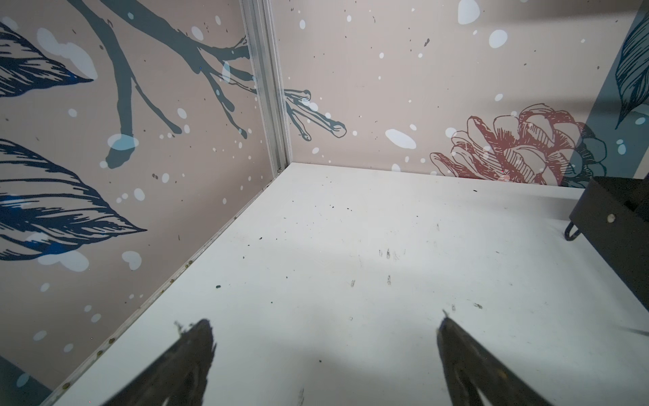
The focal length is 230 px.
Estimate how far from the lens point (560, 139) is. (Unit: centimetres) 38.4
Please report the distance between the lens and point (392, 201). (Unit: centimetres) 37.2
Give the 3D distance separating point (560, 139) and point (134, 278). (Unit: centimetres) 67.4
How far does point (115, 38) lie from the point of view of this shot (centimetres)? 24.8
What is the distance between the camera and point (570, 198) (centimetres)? 34.7
